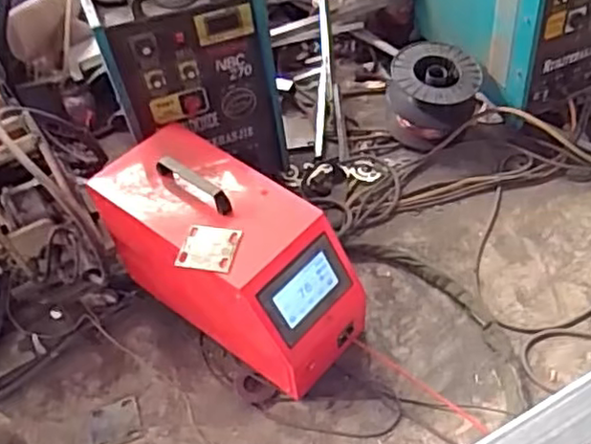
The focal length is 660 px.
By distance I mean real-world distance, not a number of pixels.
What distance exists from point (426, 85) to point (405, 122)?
20.1 cm

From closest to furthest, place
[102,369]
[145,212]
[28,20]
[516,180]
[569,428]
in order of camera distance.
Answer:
[569,428], [145,212], [102,369], [516,180], [28,20]

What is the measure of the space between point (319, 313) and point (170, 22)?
0.707m

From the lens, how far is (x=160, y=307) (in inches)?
66.80

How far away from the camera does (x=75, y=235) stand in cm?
158.5

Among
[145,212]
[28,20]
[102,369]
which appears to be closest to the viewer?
[145,212]

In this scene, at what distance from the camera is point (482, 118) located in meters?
2.005

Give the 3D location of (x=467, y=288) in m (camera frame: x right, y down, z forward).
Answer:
(0.442, 0.171, 1.634)

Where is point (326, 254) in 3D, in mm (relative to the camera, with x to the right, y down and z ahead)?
(71, 71, 1416)

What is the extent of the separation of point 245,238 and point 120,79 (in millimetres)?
498

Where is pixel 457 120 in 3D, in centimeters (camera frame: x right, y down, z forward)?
(47.9, -29.6, 191.0)

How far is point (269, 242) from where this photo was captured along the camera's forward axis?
137.7cm

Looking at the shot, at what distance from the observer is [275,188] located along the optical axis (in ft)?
4.783

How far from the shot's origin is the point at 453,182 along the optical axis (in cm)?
189.6

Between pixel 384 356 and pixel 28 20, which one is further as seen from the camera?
pixel 28 20

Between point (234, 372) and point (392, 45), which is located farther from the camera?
point (392, 45)

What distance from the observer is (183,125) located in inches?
65.26

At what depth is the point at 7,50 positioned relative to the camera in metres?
2.208

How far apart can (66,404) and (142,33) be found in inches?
32.93

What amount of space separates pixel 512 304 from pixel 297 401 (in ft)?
1.916

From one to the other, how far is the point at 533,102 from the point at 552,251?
0.463 metres

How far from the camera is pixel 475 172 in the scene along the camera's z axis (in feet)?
6.280

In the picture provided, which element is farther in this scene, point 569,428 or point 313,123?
point 313,123
